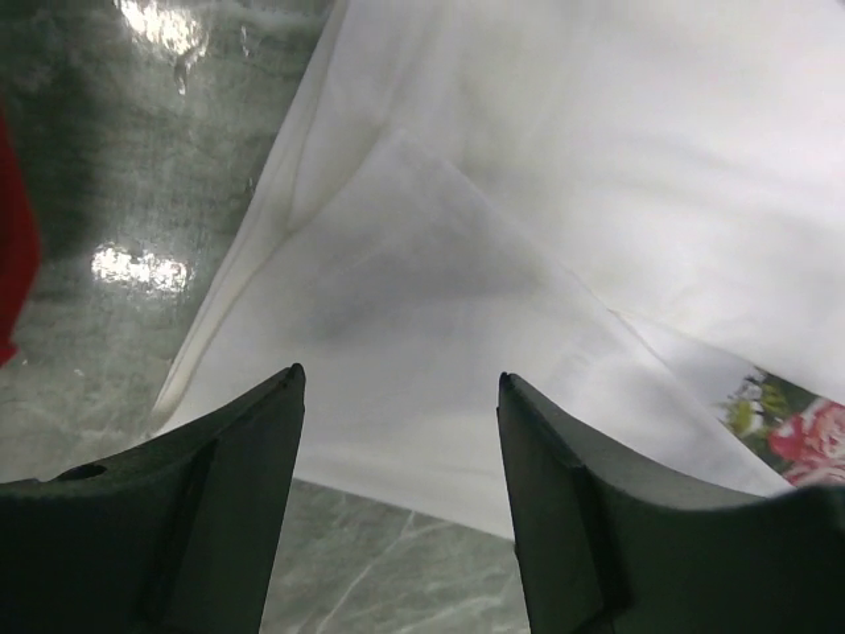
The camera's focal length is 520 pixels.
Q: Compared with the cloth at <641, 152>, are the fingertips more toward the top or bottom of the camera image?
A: Bottom.
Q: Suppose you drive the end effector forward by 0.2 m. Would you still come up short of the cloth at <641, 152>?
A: No.
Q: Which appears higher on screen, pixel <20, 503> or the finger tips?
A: The finger tips.
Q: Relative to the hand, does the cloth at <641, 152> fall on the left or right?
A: right
